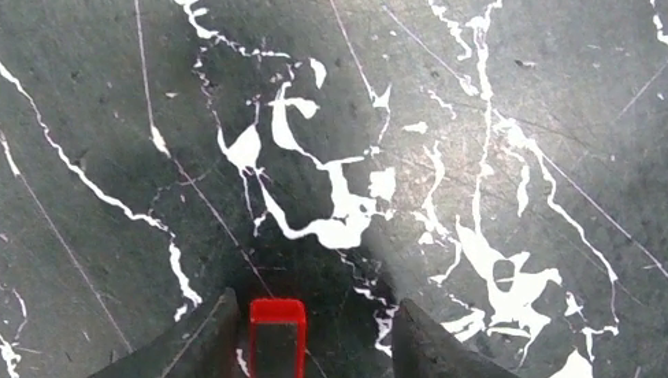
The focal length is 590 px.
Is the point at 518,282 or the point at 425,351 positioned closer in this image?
the point at 425,351

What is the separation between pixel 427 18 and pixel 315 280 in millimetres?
67

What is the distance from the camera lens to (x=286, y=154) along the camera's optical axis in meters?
0.140

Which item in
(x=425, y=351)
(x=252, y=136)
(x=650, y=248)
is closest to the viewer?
(x=425, y=351)

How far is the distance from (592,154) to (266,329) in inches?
3.58

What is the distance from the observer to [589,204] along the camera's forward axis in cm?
15.2

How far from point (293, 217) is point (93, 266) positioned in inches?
1.96

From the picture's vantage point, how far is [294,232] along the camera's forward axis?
0.145 m

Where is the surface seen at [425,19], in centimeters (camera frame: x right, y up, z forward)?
(2.0, 3.7, 13.6)

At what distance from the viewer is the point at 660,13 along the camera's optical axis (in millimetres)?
142

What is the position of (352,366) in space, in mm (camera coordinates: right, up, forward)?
(5, -48, 156)

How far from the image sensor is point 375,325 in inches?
6.05

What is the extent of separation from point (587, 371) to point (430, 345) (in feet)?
0.274

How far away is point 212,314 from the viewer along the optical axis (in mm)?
128

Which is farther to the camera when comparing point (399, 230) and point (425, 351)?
point (399, 230)

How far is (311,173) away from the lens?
0.141 meters

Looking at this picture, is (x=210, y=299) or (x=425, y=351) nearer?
(x=425, y=351)

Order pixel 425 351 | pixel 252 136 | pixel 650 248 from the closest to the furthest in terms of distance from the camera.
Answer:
1. pixel 425 351
2. pixel 252 136
3. pixel 650 248

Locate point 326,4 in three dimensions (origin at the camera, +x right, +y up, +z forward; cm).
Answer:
(-0.2, 4.0, 13.3)

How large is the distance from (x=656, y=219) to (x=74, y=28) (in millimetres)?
149

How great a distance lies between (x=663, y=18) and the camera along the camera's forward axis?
0.467 ft

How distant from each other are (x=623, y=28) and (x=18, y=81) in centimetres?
13.7

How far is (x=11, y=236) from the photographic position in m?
0.136
